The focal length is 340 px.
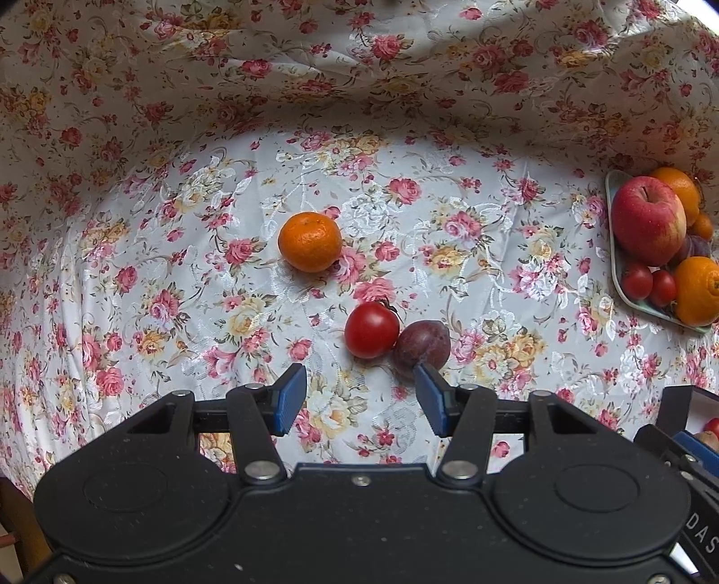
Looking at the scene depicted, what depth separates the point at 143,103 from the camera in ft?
0.805

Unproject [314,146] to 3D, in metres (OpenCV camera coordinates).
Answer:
(-0.042, -0.128, 0.274)

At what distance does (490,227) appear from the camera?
0.835 ft

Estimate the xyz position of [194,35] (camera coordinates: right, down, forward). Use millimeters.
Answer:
(-139, -212, 189)

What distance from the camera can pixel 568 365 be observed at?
22.6cm

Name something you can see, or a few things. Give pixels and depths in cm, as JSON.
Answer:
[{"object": "tomato", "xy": [372, 330], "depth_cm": 20.9}]

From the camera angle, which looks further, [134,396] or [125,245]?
[125,245]

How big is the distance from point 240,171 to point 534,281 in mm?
266

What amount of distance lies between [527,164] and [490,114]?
5.8cm

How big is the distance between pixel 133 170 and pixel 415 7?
310 mm

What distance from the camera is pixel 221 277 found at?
0.802 ft

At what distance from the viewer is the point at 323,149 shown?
0.273 meters

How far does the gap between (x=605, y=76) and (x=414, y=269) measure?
9.54 inches

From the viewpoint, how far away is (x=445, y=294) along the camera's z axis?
241 millimetres

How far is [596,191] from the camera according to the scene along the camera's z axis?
0.881 feet

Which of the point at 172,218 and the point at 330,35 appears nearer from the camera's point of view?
the point at 330,35

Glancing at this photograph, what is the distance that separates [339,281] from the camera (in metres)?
0.244

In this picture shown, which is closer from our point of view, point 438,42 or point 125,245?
point 438,42
